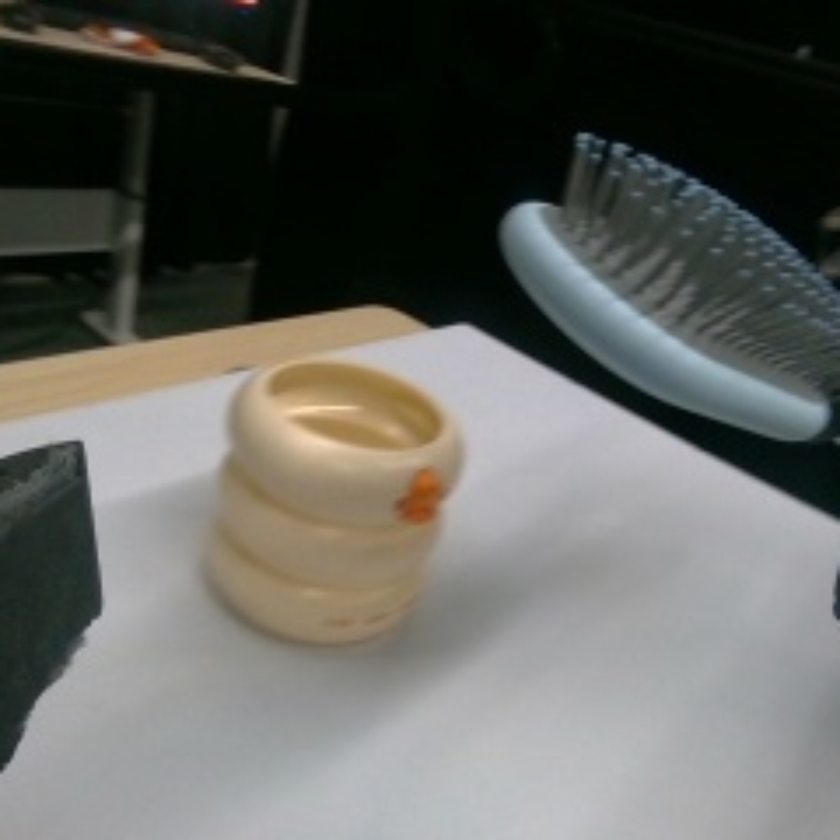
How wide do my fingers need to spread to hold the cream ribbed cup located at (334, 502)?
[A] 4 inches [B] 7 inches
A

